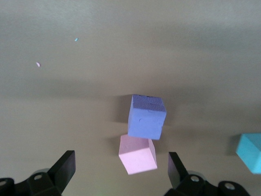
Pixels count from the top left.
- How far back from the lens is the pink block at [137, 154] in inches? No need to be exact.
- 12 inches.
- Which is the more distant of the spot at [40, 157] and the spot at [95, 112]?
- The spot at [40, 157].
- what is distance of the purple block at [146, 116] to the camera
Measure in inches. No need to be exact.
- 11 inches.
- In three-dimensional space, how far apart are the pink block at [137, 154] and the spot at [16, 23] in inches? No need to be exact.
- 12 inches.
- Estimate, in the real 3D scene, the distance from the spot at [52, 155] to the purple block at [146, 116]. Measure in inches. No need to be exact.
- 11 inches.
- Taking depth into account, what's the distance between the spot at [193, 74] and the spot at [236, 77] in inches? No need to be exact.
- 3 inches.
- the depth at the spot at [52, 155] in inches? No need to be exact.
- 15 inches.
